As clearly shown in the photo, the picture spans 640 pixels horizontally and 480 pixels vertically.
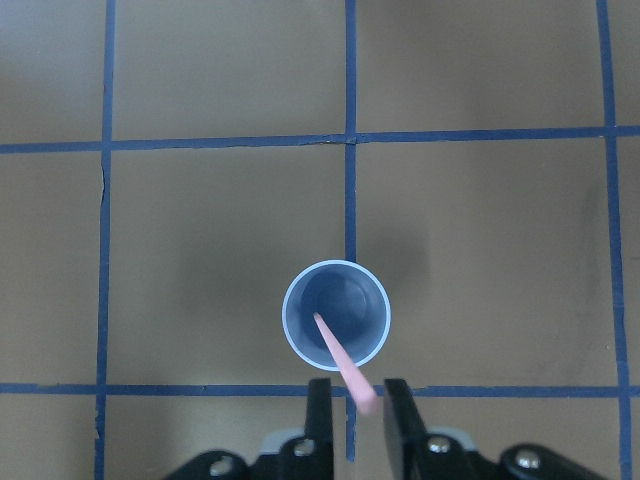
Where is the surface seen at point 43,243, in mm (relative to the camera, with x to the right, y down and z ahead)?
(-279, 3, 464)

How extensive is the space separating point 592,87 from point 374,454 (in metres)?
0.398

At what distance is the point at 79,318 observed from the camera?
45.6 centimetres

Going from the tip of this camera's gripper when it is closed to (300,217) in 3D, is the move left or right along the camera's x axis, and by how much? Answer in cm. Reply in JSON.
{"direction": "left", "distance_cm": 3.3}

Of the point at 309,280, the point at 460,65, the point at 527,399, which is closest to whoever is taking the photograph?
the point at 309,280

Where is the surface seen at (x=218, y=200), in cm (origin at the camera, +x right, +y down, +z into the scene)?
(-10.1, -3.9, 45.4)

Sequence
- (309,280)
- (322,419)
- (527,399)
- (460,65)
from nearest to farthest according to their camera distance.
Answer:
(322,419) → (309,280) → (527,399) → (460,65)

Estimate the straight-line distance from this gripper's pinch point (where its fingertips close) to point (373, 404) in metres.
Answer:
0.084

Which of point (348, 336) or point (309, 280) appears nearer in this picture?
point (309, 280)

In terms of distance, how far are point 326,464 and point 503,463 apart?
0.131ft

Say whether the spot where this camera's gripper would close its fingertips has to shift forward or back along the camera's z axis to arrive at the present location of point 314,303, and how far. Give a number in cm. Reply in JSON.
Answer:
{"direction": "forward", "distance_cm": 26.8}

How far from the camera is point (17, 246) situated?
466mm

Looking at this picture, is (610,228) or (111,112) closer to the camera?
(610,228)

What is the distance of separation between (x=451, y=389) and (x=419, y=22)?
35.1 cm

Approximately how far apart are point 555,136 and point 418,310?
0.208 m

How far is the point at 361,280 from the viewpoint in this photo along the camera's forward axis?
405 millimetres

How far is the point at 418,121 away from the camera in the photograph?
0.446m

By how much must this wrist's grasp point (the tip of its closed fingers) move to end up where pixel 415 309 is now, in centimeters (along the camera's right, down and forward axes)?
(7.5, 0.7, 27.3)

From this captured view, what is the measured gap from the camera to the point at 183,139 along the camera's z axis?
46.1cm

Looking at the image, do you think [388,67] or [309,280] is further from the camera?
[388,67]

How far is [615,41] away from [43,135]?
1.867 ft

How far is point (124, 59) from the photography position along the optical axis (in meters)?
0.472

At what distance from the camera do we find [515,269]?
0.429 meters

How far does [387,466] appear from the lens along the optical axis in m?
0.425

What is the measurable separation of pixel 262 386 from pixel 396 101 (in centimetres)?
30.0

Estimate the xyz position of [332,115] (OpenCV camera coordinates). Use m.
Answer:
(0.010, -0.121, 0.452)

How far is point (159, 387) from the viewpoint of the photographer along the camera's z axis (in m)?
0.445
